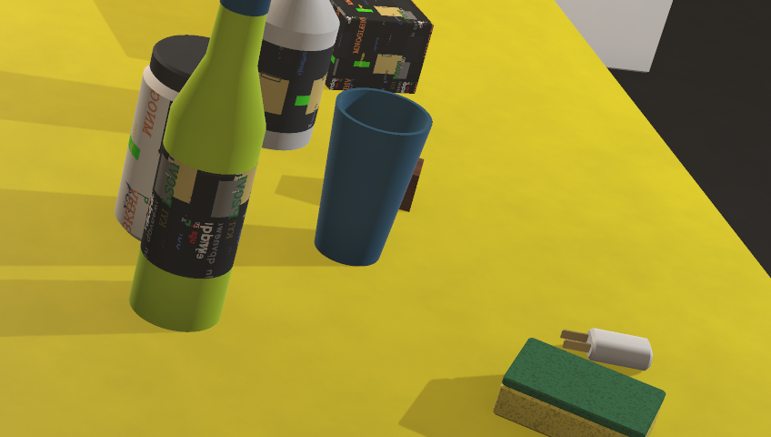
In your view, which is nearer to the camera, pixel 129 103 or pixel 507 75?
pixel 129 103

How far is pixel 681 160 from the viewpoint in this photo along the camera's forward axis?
3.36 metres

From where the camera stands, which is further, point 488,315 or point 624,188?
point 624,188

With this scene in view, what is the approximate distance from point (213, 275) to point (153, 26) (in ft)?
1.53

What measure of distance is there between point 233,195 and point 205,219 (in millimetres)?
23

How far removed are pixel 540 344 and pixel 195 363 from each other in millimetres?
229

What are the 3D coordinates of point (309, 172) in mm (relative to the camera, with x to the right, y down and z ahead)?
(-57, -34, 1528)

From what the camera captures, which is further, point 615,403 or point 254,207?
point 254,207

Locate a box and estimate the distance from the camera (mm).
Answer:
[378,45], 1662 mm

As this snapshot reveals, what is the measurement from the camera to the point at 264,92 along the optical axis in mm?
1525

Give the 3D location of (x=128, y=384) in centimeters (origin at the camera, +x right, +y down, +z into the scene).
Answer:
(-15.4, 10.0, 122.4)

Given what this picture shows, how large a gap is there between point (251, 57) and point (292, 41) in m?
0.28

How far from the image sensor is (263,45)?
59.49 inches

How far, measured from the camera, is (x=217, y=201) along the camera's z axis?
1.25 m

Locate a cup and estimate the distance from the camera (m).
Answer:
(367,172), 1.376 m

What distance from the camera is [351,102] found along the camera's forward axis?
55.48 inches

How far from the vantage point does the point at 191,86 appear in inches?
48.51

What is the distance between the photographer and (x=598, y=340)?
4.522 ft

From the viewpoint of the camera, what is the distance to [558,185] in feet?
5.30
